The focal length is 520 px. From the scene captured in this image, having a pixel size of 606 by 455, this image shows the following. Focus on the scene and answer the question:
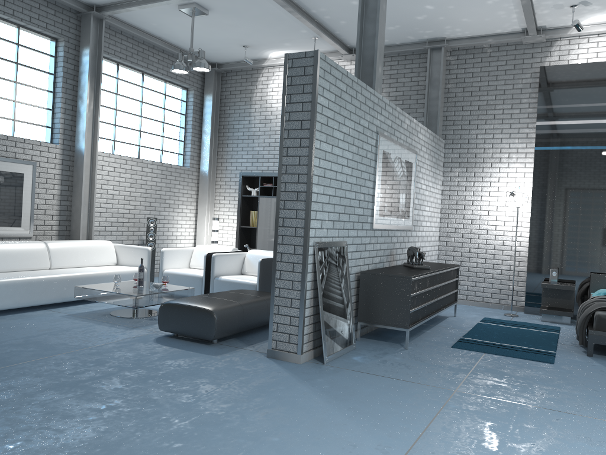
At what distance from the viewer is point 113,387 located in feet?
11.1

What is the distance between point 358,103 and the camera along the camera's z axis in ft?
16.3

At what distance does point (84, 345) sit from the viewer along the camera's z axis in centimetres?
437

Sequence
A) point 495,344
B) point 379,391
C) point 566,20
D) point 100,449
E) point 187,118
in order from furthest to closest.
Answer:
point 187,118
point 566,20
point 495,344
point 379,391
point 100,449

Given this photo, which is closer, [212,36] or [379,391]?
[379,391]

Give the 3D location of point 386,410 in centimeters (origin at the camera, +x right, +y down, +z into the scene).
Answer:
(52, 113, 325)

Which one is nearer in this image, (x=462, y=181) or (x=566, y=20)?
(x=566, y=20)

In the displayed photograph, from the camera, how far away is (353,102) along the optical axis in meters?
4.84

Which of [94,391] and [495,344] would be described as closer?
[94,391]

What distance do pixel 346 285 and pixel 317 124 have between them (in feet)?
4.89

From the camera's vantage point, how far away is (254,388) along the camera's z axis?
3522 mm

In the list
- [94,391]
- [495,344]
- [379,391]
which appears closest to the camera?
[94,391]

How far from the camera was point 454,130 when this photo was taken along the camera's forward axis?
8.09 metres

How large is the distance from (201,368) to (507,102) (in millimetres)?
6096

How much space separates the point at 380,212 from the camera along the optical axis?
18.5 ft

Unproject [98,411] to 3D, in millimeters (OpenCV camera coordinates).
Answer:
(-1160, 1042, 2977)

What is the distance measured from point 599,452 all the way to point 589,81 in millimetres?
5825

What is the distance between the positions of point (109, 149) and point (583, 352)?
7.13 metres

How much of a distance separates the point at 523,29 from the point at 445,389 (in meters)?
5.75

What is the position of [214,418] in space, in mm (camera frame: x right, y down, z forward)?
(-501, 1081, 2971)

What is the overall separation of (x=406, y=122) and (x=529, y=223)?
2.54 m

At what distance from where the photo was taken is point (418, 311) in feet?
17.2

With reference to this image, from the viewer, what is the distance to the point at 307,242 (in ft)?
13.7
